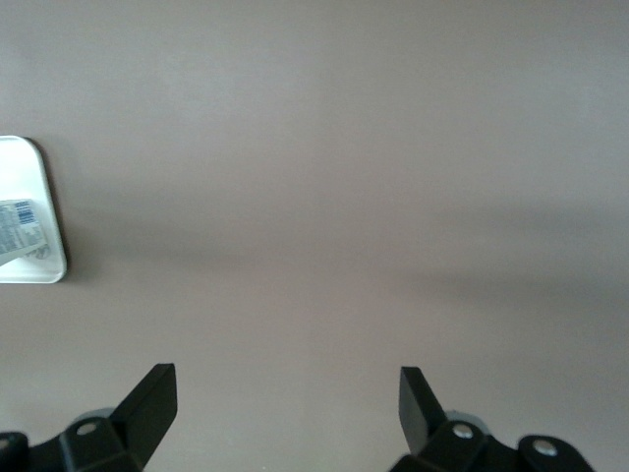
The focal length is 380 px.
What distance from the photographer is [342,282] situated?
1.693 ft

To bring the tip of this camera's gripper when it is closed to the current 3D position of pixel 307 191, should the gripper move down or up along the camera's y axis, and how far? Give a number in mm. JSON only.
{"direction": "up", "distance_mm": 119}

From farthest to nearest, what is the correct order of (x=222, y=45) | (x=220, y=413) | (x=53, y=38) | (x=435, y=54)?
(x=220, y=413)
(x=53, y=38)
(x=222, y=45)
(x=435, y=54)

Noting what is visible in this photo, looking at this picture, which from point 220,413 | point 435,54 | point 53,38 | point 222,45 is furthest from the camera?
point 220,413

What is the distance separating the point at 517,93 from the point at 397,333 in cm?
33.1

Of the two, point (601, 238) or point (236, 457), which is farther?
point (236, 457)

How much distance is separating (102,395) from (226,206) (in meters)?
0.417

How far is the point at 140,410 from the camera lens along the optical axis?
118mm

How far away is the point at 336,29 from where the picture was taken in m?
0.432

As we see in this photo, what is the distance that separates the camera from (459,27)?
412 millimetres

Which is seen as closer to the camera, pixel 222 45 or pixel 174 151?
pixel 222 45

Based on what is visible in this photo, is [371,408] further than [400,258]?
Yes

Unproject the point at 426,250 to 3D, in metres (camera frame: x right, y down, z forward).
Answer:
(0.139, 0.016, 0.486)

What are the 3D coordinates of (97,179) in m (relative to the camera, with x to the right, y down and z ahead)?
(-0.309, -0.082, 0.532)

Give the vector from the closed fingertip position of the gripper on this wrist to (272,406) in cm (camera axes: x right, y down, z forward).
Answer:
(-5.8, 20.4, 42.7)

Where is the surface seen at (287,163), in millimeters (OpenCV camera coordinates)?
(-37, -94, 484)

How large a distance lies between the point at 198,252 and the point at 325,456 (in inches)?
15.03

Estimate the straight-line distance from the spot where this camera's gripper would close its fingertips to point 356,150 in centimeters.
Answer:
35.0

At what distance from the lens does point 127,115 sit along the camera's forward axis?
19.67 inches

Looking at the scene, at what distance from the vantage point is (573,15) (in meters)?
0.393

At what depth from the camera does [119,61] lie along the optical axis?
18.97 inches

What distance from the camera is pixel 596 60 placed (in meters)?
0.401

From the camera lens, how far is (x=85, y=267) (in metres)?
0.575

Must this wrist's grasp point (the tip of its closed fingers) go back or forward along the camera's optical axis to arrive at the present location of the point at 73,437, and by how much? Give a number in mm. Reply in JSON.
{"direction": "back", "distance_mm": 62}

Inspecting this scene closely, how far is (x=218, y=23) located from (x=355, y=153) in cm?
22.5

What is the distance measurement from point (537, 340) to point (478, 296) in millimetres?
100

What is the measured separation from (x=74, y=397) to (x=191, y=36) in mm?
618
